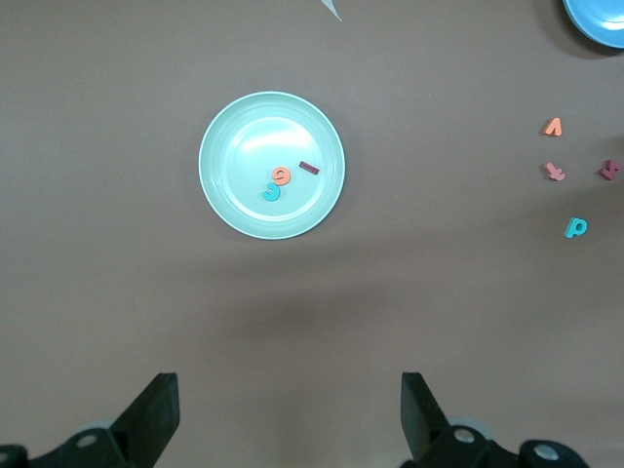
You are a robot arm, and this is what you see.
The camera is separated from the point at (596, 16) by 504 millimeters.
The camera is separated from the point at (519, 207) by 559 millimeters.
The camera is separated from the point at (502, 95) by 529 millimeters.
The camera is separated from the point at (45, 309) by 558 millimeters.
The camera is separated from the point at (270, 247) by 555 millimeters.
The camera is separated from the point at (603, 186) by 558 millimeters.
From the lens, the point at (354, 405) is about 605 millimeters away.
The estimated distance from the point at (45, 309) to the point at (502, 95) is 735 millimeters.
